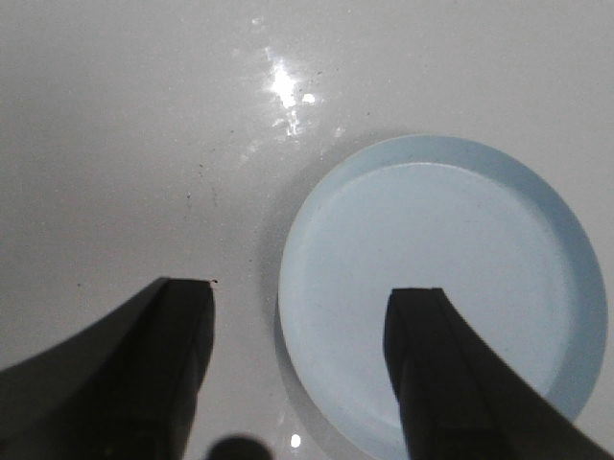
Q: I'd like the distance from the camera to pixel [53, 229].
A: about 26.5 cm
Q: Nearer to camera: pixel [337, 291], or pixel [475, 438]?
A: pixel [475, 438]
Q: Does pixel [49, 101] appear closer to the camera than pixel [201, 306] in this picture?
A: nope
